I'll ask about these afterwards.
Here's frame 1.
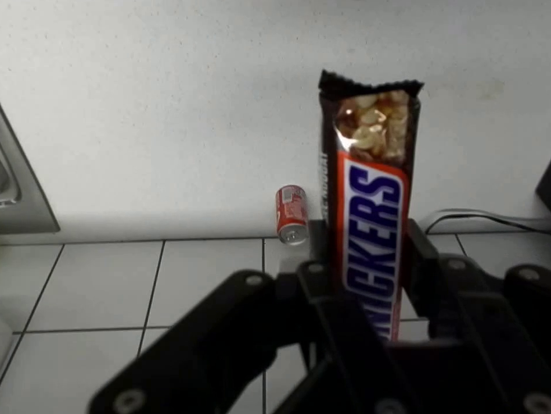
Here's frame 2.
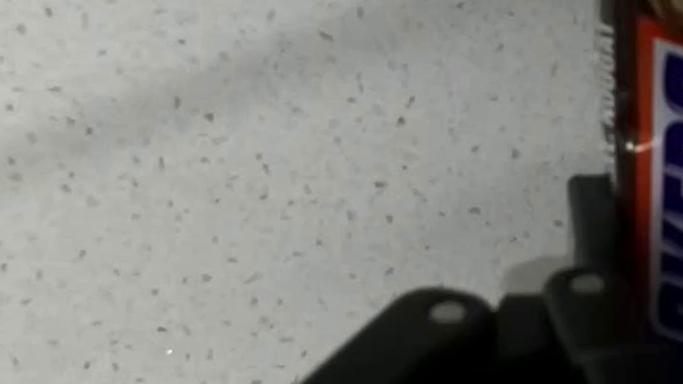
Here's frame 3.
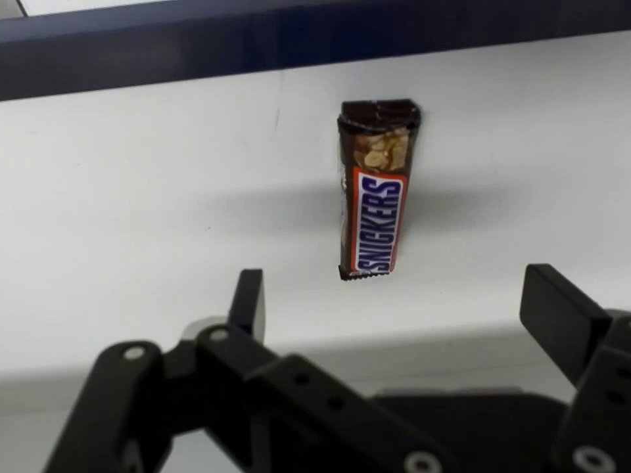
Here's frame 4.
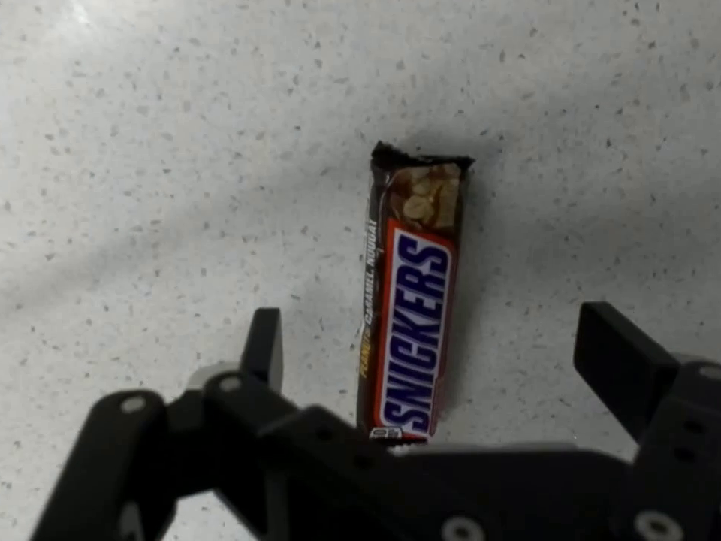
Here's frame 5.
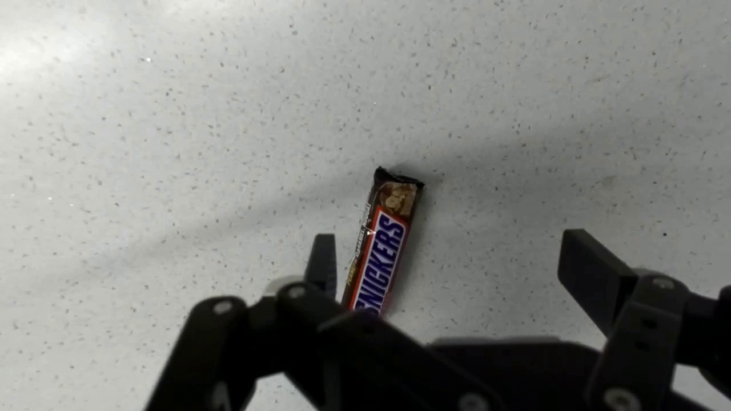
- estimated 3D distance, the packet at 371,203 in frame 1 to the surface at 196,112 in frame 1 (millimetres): 579
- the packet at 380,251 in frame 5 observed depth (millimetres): 275
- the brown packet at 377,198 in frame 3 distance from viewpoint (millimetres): 225
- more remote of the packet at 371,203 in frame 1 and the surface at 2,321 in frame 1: surface at 2,321 in frame 1
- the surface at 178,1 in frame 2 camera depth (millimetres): 257
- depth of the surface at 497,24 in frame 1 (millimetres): 590
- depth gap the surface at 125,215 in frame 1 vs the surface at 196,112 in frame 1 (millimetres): 149
